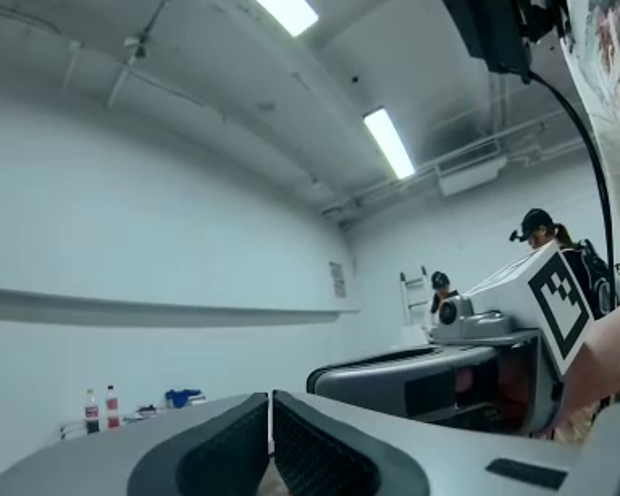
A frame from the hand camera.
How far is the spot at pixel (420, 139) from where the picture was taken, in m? about 3.21 m
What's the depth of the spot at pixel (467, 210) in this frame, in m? about 3.55 m
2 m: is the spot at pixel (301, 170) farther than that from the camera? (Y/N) Y
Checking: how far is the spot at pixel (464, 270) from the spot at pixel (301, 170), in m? about 2.70 m
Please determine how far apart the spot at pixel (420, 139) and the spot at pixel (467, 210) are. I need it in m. about 1.29 m
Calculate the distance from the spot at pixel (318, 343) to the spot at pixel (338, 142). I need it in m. about 2.54 m
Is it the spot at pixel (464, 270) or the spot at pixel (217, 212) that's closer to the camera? the spot at pixel (217, 212)
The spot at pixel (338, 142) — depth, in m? about 2.96 m
